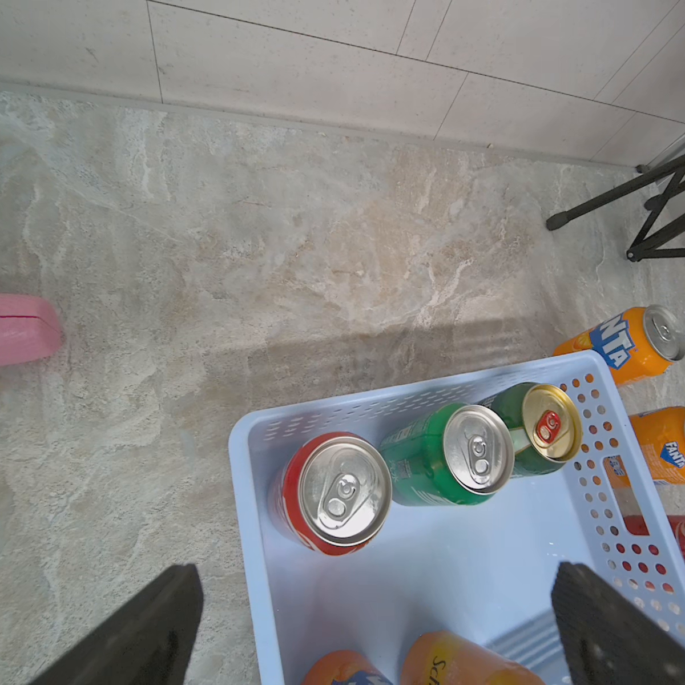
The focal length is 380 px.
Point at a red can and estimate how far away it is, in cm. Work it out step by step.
Position in the image: (332, 486)
Edge pixels: (291, 458), (377, 532)
Size in the image = sqrt((377 - 291)^2 + (532 - 458)^2) = 113 px
Actual size ≈ 5.9 cm
Depth = focal length * actual size / size in the image = 380 * 5.9 / 113 = 19.8 cm
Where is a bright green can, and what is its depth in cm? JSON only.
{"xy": [450, 455], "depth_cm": 23.5}
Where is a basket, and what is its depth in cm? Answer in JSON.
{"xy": [454, 569], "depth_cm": 32.5}
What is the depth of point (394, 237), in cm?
41.4
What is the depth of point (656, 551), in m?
0.325
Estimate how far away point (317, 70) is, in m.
0.394
